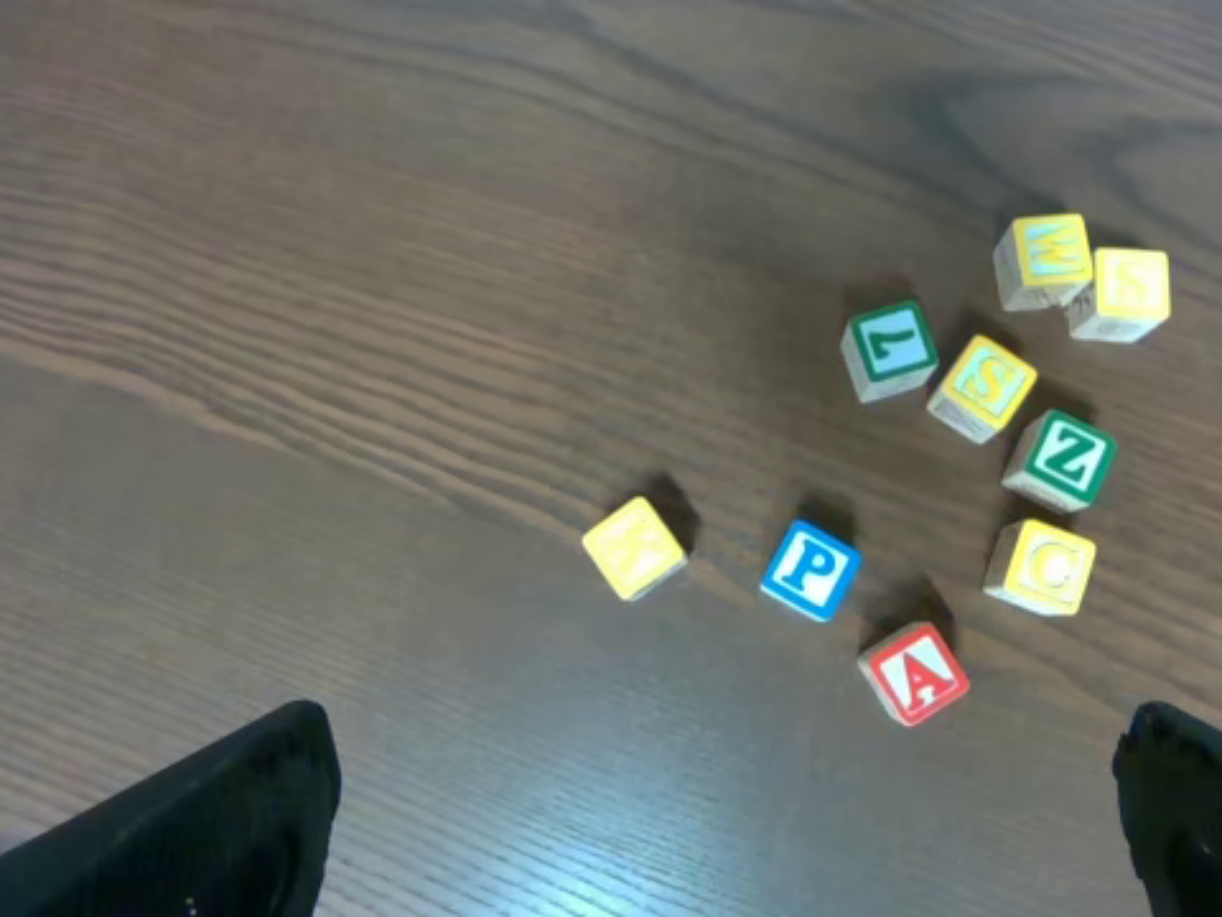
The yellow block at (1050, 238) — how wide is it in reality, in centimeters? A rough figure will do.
The yellow block at (1050, 238): about 3 cm.
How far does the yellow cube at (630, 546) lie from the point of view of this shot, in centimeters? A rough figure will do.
Somewhere near 33 cm.
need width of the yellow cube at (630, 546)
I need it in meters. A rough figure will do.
0.03 m or so.
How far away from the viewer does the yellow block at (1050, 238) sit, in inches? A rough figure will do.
Roughly 14 in from the viewpoint.
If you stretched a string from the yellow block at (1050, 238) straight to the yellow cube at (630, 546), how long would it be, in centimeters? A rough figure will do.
That's roughly 22 cm.
